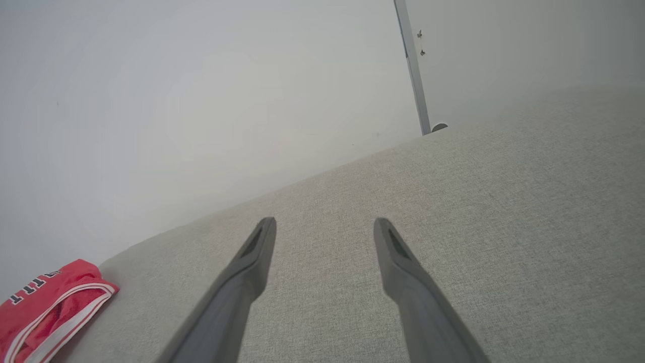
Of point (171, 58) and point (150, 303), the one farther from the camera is point (171, 58).
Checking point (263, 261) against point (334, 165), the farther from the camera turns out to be point (334, 165).
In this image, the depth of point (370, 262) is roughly 9.2 inches.
